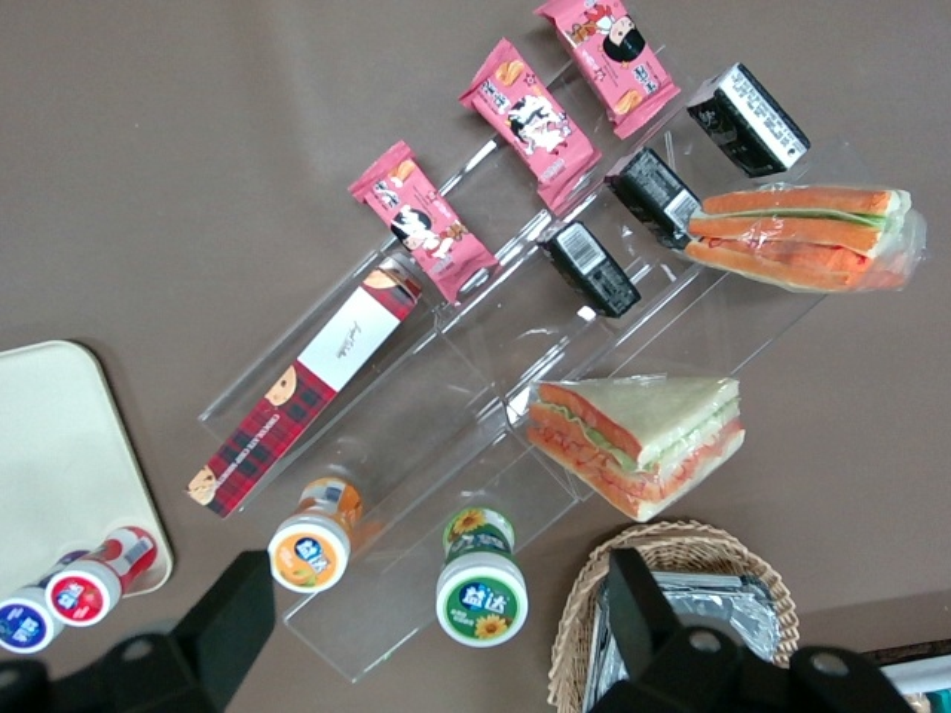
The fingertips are 39.2 centimetres off the table.
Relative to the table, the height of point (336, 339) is 10.9 centimetres.
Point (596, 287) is 14.2 centimetres above the table.
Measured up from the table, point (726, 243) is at 18.5 centimetres.
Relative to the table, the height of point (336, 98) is 0.0 centimetres.
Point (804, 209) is 23.1 centimetres above the table.
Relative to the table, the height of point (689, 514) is 0.0 centimetres.
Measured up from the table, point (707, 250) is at 16.9 centimetres.
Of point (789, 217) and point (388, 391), point (388, 391) is lower.
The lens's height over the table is 53.3 centimetres.
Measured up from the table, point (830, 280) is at 24.4 centimetres.
